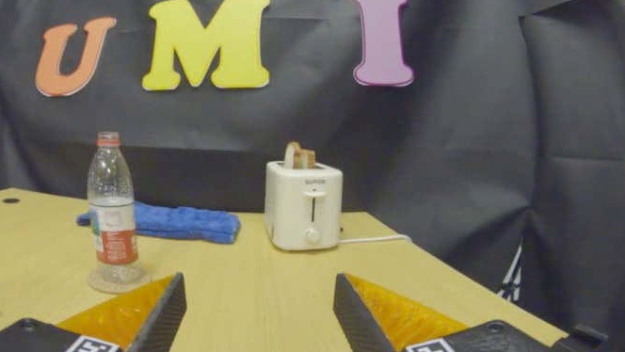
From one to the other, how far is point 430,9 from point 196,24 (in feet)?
2.171

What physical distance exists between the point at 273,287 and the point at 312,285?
0.181 feet

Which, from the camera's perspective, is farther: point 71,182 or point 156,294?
point 71,182

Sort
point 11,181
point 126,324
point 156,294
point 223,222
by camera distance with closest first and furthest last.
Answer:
1. point 126,324
2. point 156,294
3. point 223,222
4. point 11,181

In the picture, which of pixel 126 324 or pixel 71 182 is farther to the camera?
pixel 71 182

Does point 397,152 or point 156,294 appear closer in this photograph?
point 156,294

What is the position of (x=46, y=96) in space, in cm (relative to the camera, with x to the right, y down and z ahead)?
(-88.3, -28.3, 68.6)

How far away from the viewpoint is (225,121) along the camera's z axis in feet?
2.373

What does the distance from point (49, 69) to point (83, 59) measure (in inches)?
6.76

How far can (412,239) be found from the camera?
0.763 meters

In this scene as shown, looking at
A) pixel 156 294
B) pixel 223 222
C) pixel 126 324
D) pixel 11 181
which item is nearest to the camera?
pixel 126 324

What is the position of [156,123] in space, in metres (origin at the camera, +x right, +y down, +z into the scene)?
(-0.413, -0.154, 0.718)

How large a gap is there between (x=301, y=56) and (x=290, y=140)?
0.245 m

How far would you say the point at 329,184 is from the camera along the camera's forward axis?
519 millimetres

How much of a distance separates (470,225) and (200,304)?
0.689 meters

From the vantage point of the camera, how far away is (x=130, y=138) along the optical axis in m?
0.717

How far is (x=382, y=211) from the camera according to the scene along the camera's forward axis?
774mm

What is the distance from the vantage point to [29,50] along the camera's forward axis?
0.666 m

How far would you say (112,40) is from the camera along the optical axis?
695mm

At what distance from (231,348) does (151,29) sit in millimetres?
913

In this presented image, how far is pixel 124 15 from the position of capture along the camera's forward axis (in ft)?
2.270

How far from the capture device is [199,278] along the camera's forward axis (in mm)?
406

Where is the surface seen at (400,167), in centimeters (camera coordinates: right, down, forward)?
(22.3, -2.2, 74.2)
